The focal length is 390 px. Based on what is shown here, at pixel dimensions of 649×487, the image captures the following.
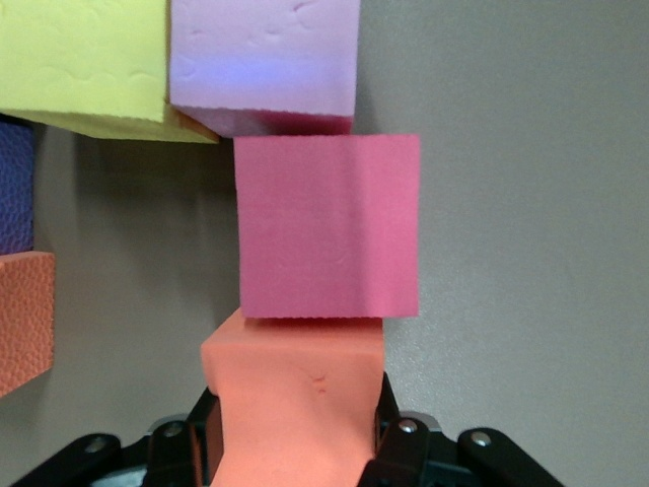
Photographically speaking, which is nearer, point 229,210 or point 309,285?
point 309,285

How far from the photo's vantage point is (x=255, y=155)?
0.410 feet

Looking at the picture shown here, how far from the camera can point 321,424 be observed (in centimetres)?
12.8

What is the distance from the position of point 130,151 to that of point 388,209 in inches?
5.23

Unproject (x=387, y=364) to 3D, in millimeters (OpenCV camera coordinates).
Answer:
(30, 59, 194)

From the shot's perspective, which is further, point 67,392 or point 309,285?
point 67,392

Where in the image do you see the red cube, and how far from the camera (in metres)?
[327, 226], 0.127 metres

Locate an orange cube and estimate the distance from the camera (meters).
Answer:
(295,407), 0.128 meters

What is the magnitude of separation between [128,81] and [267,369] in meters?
0.102

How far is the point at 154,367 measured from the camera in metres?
0.197

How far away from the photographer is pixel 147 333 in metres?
0.196

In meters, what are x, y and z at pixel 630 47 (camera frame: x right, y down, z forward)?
(0.136, -0.089, 0.175)

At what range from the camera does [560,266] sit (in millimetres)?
187

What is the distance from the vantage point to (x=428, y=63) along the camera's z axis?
178 mm

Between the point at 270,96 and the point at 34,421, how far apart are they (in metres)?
0.208

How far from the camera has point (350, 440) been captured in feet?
0.423

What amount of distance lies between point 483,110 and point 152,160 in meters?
0.157

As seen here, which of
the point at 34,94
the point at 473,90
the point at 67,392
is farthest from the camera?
the point at 67,392

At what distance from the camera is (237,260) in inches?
7.49
